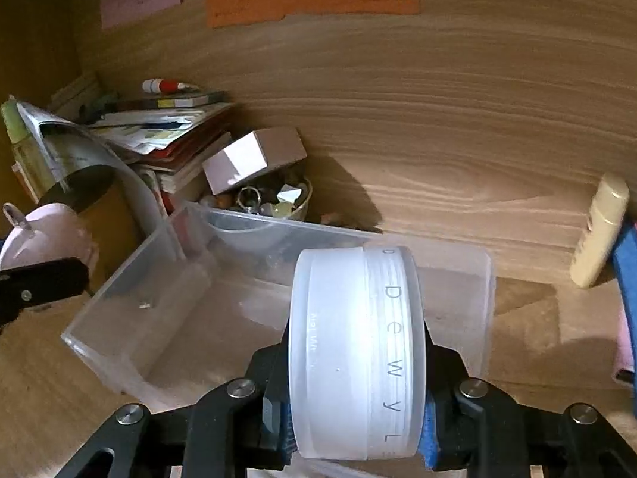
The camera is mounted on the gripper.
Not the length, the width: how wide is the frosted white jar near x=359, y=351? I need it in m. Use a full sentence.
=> Side to side, the width of the frosted white jar near x=359, y=351 is about 0.031m.
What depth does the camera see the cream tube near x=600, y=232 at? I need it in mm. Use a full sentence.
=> Relative to the camera, the cream tube near x=600, y=232 sits at a depth of 252mm.
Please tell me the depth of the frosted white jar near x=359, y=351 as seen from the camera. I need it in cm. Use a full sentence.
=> From where the picture was taken, the frosted white jar near x=359, y=351 is about 7.9cm away.
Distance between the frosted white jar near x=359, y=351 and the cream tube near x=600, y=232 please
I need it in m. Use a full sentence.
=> The estimated distance from the cream tube near x=600, y=232 to the frosted white jar near x=359, y=351 is 0.266m.
